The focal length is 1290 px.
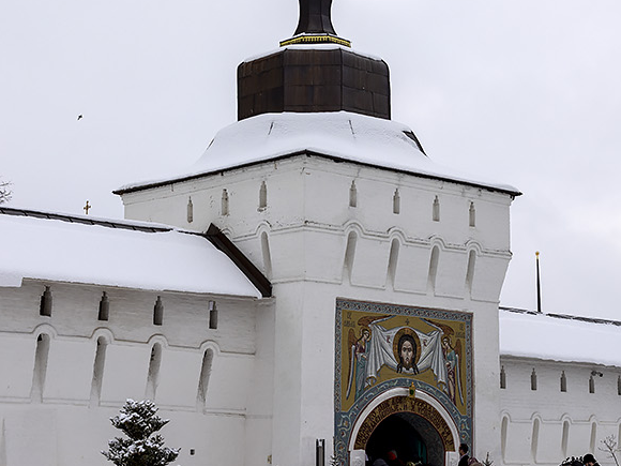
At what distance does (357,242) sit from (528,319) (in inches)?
316

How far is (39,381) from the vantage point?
19.6 meters

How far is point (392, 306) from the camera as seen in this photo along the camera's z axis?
74.4 ft

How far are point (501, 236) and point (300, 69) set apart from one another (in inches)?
197

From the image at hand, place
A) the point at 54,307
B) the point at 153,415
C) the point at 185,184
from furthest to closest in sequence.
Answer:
the point at 185,184, the point at 54,307, the point at 153,415

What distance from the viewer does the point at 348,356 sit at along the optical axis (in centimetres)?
2191

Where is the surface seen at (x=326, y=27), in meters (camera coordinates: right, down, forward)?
(0.30, -4.01, 24.86)

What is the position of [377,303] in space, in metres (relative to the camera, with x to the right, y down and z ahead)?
(1.16, 1.22, 22.46)

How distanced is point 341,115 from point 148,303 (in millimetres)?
5367

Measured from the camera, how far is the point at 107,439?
20.1 m

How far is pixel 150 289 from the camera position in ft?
66.4

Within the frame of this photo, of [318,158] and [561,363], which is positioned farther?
[561,363]

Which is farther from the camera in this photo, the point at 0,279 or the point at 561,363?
the point at 561,363

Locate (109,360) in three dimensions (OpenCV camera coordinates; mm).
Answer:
(-3127, 1974, 20313)

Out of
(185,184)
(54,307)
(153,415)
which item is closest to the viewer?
(153,415)

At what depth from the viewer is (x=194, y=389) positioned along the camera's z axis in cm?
2130

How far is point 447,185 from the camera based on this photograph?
2383cm

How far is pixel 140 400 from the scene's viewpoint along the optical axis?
2032 cm

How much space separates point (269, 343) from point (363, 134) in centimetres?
428

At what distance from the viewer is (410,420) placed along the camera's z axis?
76.0ft

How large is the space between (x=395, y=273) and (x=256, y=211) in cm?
270

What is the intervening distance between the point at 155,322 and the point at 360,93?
20.8ft

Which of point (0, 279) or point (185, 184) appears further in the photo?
point (185, 184)
